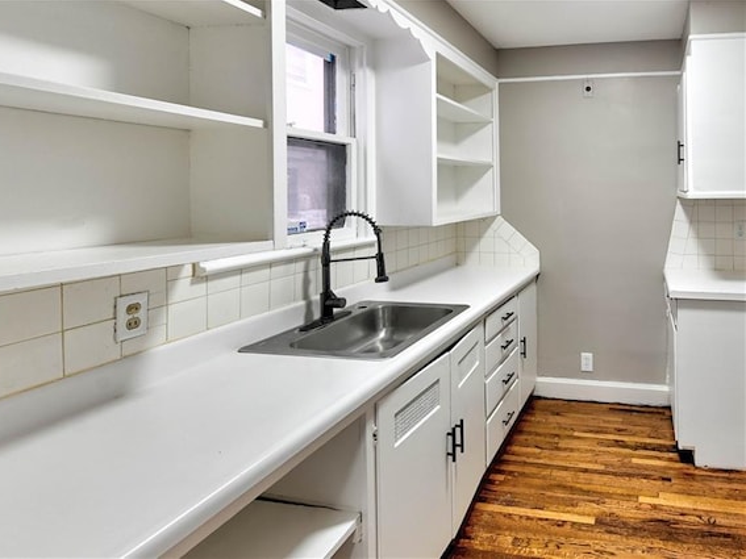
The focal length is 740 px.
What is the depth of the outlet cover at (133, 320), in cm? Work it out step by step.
Endpoints: (132, 293), (131, 339)
Actual size ≈ 11.2 cm
Size in the image = √((132 − 131)² + (339 − 293)²) = 46 px
Depth = focal length × actual size / size in the image = 740 × 11.2 / 46 = 180.2 cm
